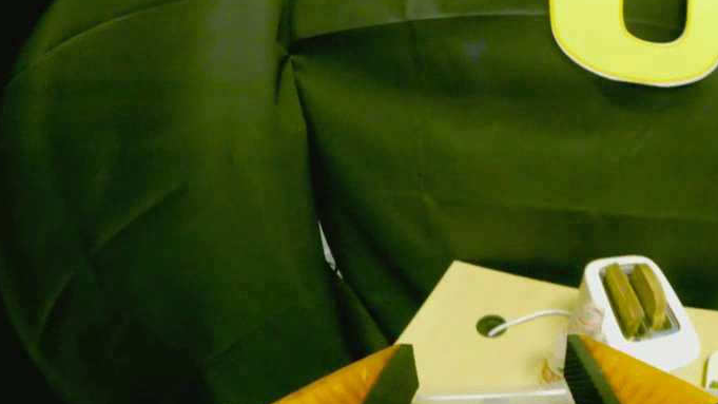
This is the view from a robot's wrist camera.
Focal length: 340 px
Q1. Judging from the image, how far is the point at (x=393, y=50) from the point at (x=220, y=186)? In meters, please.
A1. About 0.418 meters.

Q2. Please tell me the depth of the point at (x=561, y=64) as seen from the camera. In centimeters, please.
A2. 37.2 centimeters, roughly.

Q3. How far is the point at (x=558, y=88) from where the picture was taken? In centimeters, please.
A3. Its depth is about 39.1 centimeters.

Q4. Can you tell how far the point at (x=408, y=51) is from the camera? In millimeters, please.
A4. 489 millimeters, roughly.

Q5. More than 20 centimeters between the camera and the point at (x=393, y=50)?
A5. Yes.

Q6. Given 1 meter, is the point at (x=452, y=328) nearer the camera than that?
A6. Yes.

